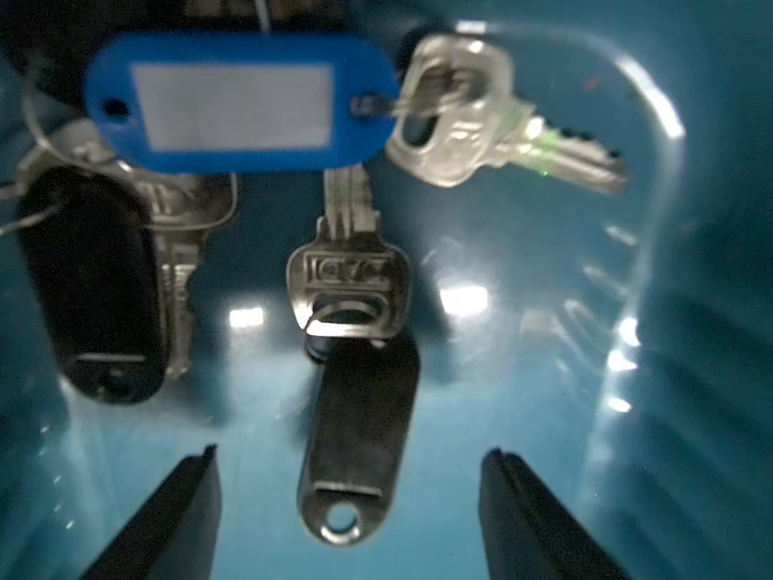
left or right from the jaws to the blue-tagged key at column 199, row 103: Left.
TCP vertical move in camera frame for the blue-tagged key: Up.
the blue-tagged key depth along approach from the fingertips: 0.7 centimeters.
